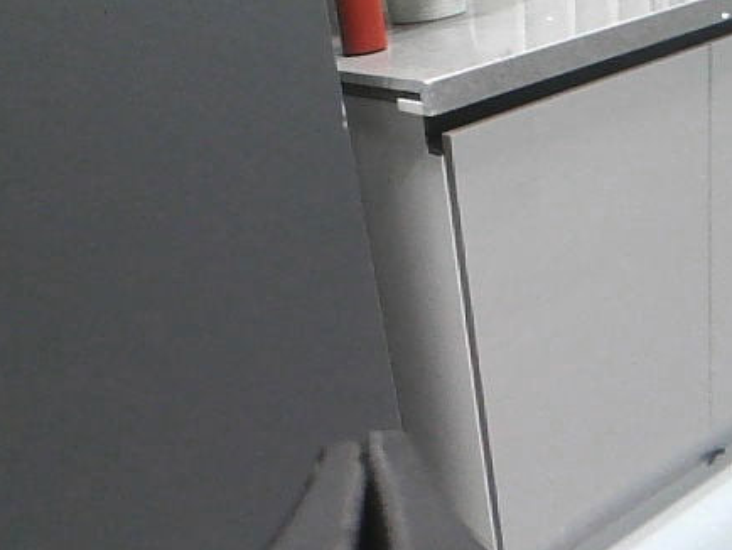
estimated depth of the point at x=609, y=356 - 1.3 m.
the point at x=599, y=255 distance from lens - 1.2 m.
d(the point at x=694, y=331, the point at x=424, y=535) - 1.4 m.
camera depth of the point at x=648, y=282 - 1.3 m.
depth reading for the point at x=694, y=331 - 1.4 m.
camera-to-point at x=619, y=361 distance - 1.3 m.
